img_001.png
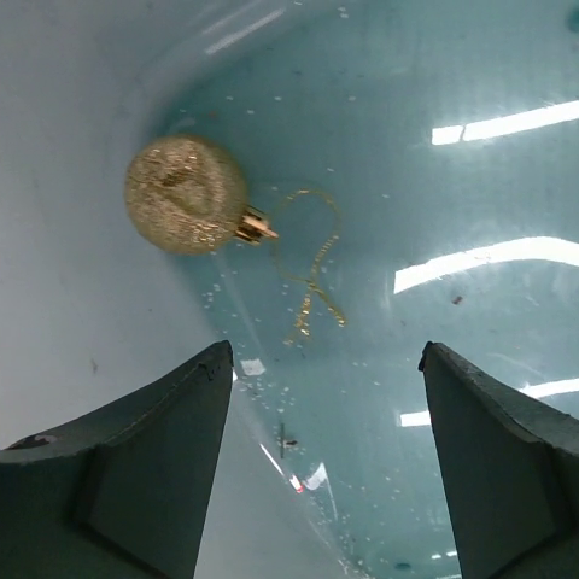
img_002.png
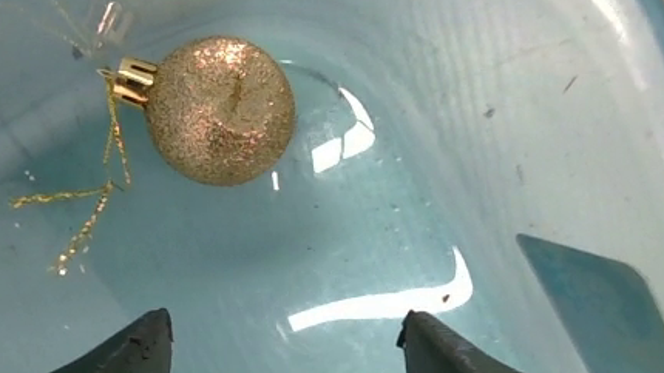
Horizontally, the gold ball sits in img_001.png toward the left.
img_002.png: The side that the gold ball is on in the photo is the left.
